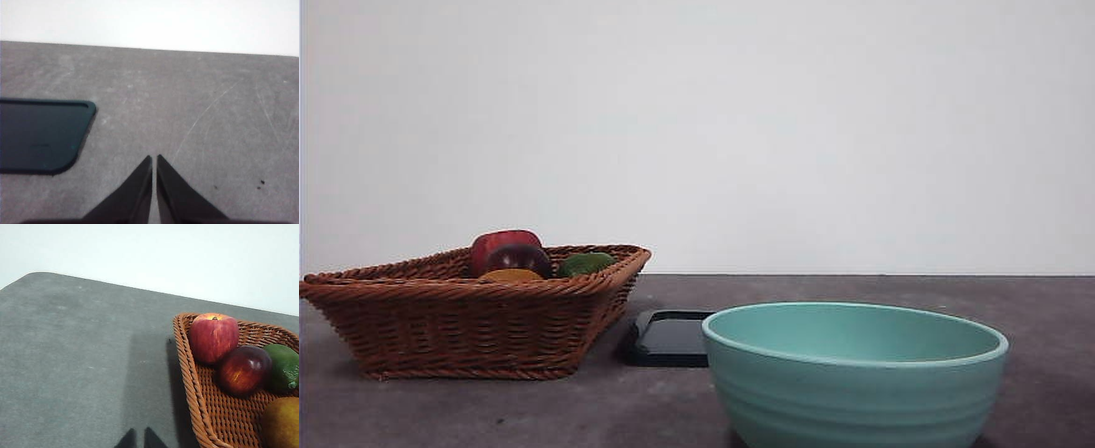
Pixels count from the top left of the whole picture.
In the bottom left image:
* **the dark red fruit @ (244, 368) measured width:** 69 millimetres
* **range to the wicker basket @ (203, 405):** 236 millimetres
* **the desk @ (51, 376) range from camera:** 341 millimetres
